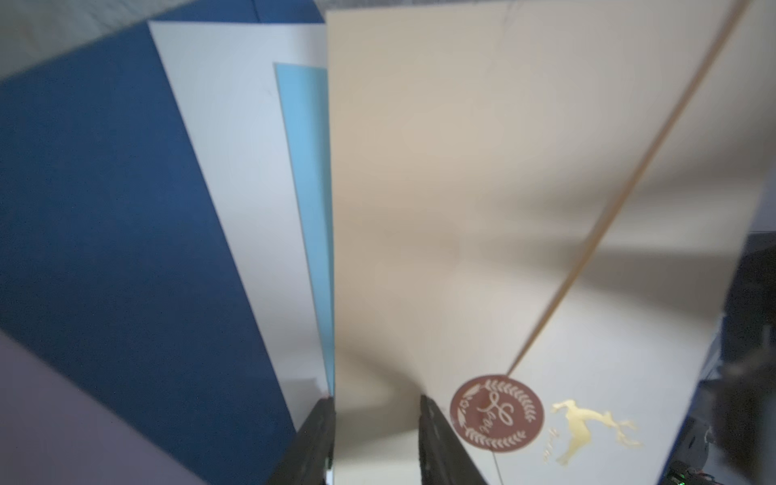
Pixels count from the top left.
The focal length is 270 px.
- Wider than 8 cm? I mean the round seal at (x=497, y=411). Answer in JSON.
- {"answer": false}
